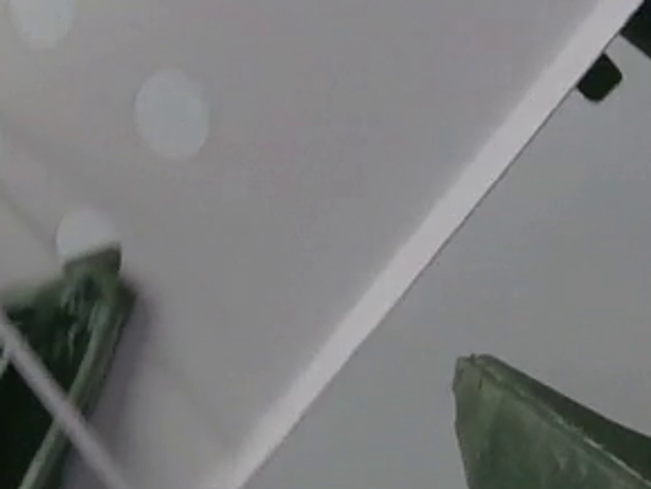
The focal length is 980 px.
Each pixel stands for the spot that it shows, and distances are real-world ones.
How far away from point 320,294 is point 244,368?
0.090 ft

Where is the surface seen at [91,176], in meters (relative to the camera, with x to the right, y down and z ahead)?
(-0.057, -0.016, 0.233)

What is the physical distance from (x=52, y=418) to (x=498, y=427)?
143 millimetres

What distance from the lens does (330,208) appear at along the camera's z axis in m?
0.212

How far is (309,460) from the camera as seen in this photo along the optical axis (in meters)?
0.656

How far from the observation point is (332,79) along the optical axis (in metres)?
0.205

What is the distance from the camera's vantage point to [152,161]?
22.5cm

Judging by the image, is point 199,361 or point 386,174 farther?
point 199,361

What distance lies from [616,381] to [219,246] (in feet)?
1.480

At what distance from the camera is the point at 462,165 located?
0.199m

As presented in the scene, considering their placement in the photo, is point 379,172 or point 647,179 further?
point 647,179

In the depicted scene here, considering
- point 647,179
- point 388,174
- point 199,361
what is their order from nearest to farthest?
point 388,174, point 199,361, point 647,179

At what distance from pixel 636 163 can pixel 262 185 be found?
40.9 cm

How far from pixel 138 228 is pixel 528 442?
0.134m

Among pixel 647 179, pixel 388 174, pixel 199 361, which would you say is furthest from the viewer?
pixel 647 179

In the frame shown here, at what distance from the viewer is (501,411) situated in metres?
0.128

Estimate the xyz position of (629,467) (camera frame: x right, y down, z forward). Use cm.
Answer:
(2.8, 2.1, 9.8)

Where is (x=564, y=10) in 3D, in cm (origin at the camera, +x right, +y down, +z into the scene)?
(4.4, -4.4, 18.6)

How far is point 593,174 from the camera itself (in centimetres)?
58.1

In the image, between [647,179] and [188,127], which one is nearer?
[188,127]

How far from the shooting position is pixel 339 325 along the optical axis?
216mm

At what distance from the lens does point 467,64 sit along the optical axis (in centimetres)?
19.5
